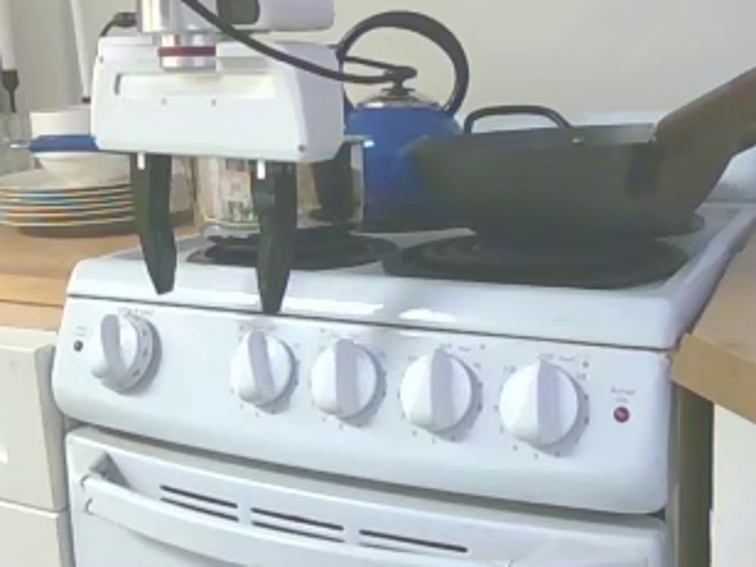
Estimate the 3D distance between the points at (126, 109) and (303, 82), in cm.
15.8
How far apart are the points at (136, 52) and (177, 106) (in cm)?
5.2
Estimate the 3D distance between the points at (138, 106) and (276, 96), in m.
0.12
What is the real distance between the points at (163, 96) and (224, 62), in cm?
6.1
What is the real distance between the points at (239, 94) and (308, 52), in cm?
5.5
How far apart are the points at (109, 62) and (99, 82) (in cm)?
1.7
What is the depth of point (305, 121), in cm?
57.3
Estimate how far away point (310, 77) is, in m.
0.57
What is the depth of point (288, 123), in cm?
58.2
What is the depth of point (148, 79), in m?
0.65
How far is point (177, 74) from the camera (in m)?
0.64
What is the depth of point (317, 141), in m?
0.58
